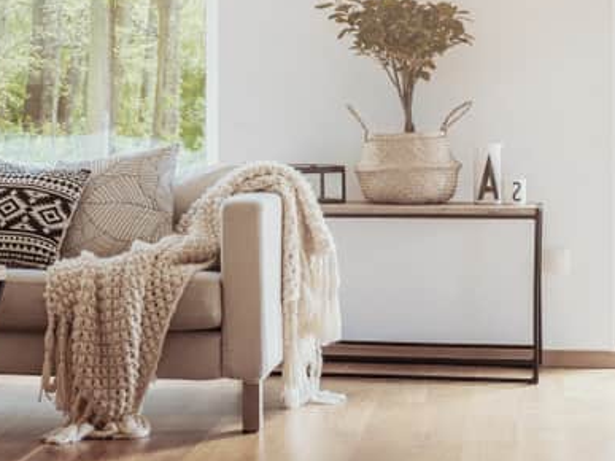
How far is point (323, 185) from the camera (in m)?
6.004
